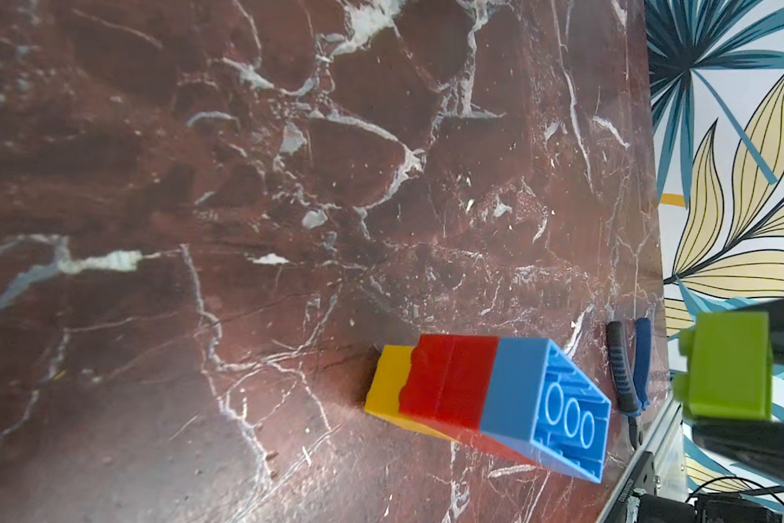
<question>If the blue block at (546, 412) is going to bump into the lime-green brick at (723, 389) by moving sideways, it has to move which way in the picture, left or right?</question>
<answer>right</answer>
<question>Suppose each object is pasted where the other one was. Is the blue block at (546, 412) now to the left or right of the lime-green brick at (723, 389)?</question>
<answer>right</answer>
